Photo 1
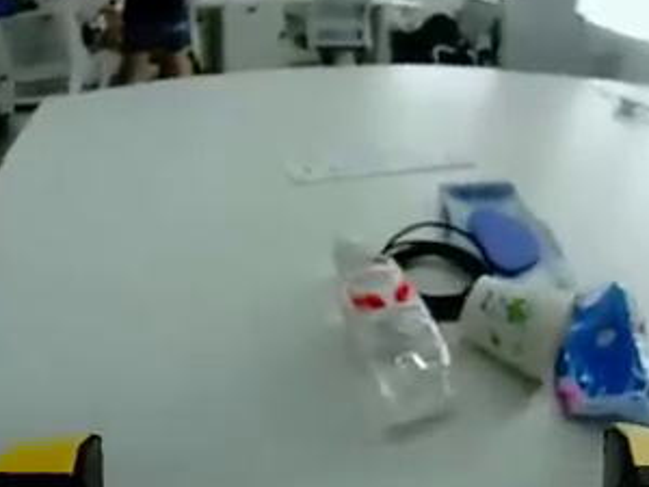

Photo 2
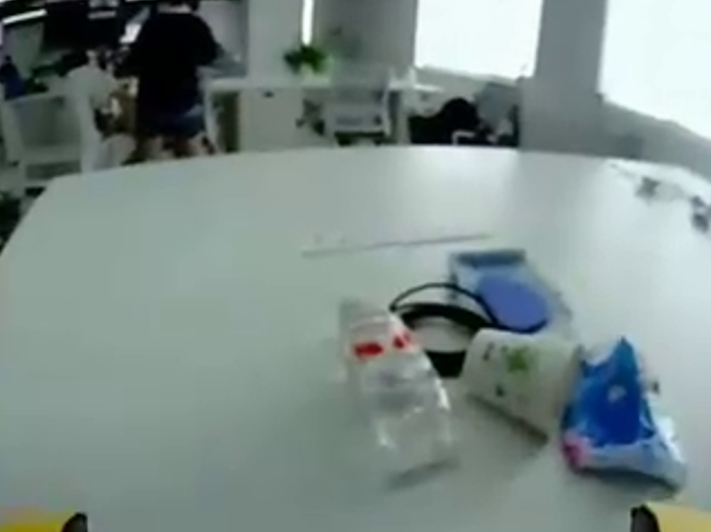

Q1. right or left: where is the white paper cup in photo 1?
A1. right

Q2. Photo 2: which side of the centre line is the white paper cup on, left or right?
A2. right

